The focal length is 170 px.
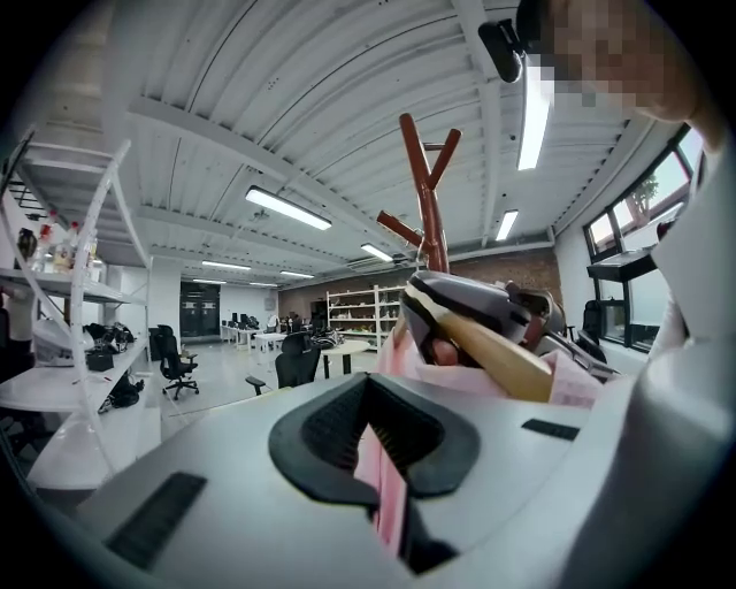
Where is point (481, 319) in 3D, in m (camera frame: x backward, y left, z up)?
(-0.120, -0.087, -0.021)

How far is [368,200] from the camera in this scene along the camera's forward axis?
2.511m

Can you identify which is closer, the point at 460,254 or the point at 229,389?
the point at 229,389

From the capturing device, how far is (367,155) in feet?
5.316

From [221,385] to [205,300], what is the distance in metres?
3.538

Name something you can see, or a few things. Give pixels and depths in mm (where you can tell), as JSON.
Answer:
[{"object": "rack", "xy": [427, 197], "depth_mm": 250}, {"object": "garment", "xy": [385, 483]}]

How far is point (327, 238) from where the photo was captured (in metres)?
3.823

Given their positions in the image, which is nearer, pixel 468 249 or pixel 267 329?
pixel 468 249

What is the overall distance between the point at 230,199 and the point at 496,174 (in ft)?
11.816

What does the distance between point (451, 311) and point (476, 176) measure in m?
2.763

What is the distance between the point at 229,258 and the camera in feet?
13.256

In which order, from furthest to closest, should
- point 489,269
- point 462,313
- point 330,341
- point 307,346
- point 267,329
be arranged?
1. point 267,329
2. point 489,269
3. point 330,341
4. point 307,346
5. point 462,313

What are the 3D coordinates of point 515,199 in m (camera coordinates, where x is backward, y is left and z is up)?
(-2.245, -2.521, 1.595)

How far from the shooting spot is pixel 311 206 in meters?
2.489

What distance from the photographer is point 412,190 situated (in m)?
2.269

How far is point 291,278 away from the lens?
516.5 cm

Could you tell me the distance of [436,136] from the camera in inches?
52.50

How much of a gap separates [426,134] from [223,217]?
324.9 centimetres
